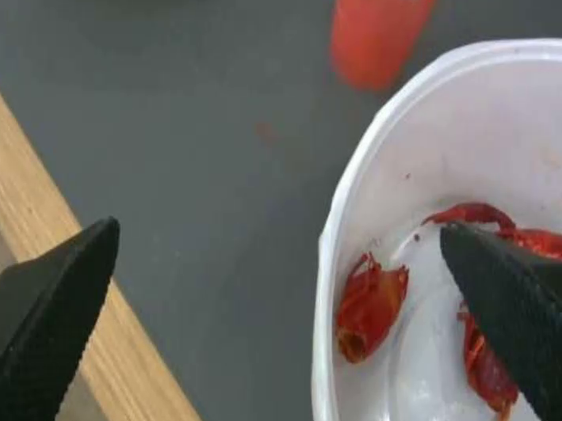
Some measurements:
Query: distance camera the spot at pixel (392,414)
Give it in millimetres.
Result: It's roughly 212 millimetres from the lens.
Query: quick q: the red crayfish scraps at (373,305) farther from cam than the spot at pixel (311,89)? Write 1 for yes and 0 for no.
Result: 0
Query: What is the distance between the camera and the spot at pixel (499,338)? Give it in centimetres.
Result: Depth: 10 centimetres.
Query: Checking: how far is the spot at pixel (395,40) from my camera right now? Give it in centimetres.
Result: Its depth is about 26 centimetres.
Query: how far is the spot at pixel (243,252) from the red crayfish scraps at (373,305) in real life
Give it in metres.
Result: I get 0.08 metres.
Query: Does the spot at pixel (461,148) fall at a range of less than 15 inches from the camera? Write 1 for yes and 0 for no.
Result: 1
